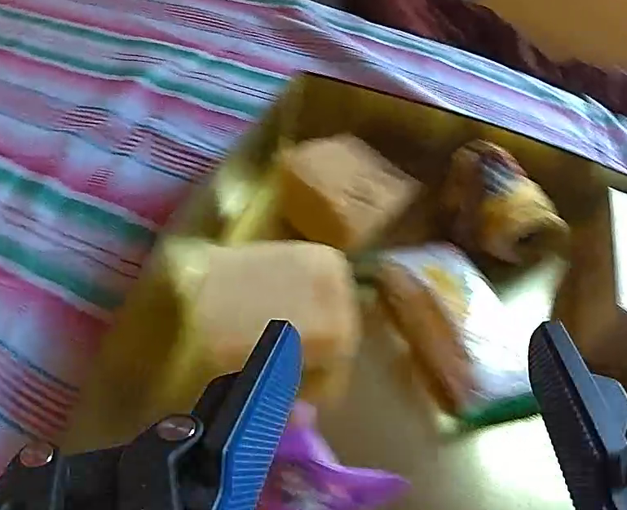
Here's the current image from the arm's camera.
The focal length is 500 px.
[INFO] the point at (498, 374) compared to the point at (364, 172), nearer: point at (498, 374)
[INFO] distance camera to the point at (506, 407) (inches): 8
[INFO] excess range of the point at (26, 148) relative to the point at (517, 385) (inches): 4
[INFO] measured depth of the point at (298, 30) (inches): 17
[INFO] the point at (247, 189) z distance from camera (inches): 11
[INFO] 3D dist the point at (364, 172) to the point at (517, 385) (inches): 6
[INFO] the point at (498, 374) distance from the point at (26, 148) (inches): 12
